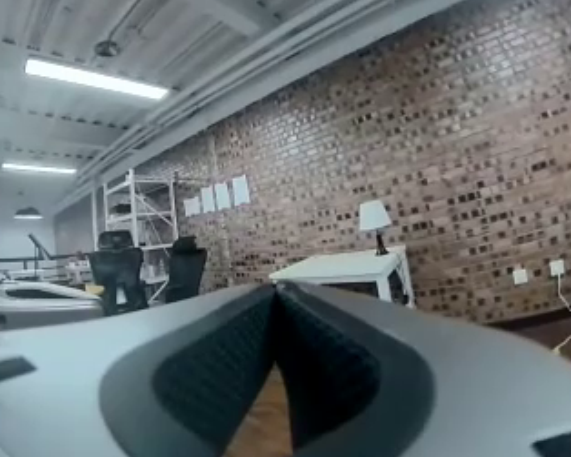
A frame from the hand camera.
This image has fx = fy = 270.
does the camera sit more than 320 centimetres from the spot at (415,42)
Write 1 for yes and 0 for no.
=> 0
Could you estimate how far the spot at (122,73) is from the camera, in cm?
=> 228.8
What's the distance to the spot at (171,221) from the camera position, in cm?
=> 342.9
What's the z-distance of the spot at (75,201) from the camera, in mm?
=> 4793
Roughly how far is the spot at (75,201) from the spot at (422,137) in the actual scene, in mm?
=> 6043
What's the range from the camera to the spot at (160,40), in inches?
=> 75.7
